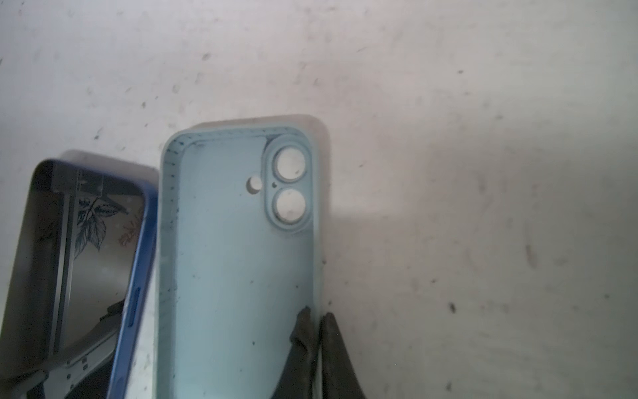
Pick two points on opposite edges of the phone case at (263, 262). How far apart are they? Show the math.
Physical span ≈ 7.7 cm
Endpoints: (159, 261), (320, 264)
Span in pixels = √((320 − 159)² + (264 − 261)²) = 161 px
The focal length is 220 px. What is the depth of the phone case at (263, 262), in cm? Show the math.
Distance from the camera = focal length × physical span ÷ span in pixels = 220 × 7.7 ÷ 161 = 10.5 cm
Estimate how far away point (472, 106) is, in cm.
9.5
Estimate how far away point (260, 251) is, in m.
0.103
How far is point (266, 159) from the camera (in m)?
0.105
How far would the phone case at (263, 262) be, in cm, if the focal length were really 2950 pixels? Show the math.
Distance from the camera = focal length × physical span ÷ span in pixels = 2950 × 7.7 ÷ 161 = 141.1 cm
